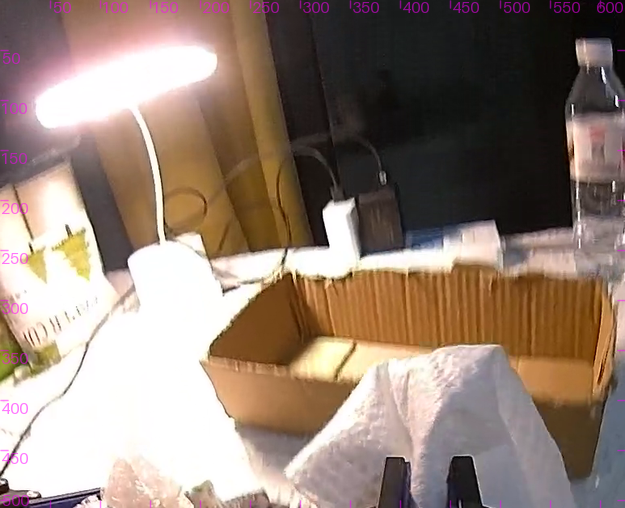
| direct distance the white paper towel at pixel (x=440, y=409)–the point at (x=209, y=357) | 9.4 inches |
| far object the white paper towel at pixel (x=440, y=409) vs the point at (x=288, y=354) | the point at (x=288, y=354) |
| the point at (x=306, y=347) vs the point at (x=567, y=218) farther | the point at (x=567, y=218) |
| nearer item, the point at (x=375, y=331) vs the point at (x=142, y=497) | the point at (x=142, y=497) |
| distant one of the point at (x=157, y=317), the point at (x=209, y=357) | the point at (x=157, y=317) |
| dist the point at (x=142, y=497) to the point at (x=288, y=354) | 9.1 inches |
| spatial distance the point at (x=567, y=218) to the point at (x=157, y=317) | 32.0 inches |
